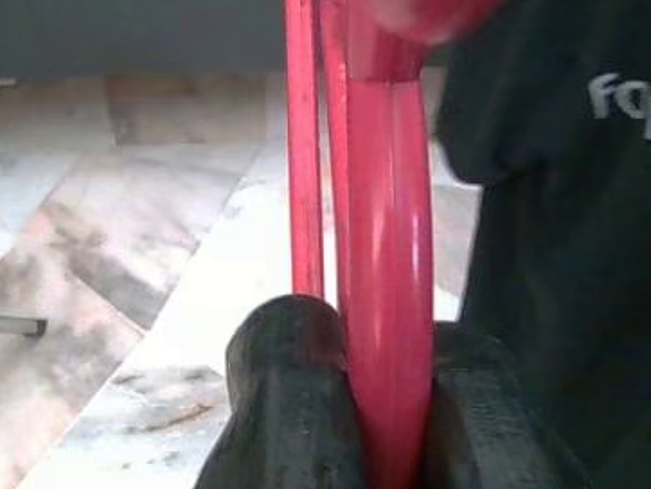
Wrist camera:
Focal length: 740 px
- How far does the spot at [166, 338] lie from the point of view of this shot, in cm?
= 101.6
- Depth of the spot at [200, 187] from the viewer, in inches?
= 48.4
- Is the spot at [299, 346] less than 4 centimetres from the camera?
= No.
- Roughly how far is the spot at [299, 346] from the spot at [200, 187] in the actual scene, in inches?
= 46.4
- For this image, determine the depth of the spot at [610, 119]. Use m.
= 0.441
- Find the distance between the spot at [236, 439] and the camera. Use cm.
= 6.6
